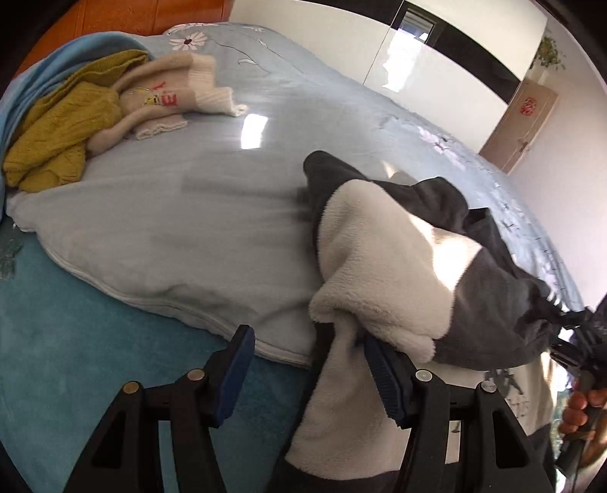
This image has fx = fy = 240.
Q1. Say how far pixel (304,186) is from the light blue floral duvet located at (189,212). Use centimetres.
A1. They're about 11.9 centimetres apart.

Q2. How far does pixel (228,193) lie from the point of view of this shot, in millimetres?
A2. About 198 millimetres.

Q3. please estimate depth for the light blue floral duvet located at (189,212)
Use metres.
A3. It's 0.170 metres away.

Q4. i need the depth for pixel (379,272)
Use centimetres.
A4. 10.5 centimetres, roughly.

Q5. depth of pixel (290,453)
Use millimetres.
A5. About 93 millimetres.

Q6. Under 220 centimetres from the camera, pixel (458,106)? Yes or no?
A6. Yes

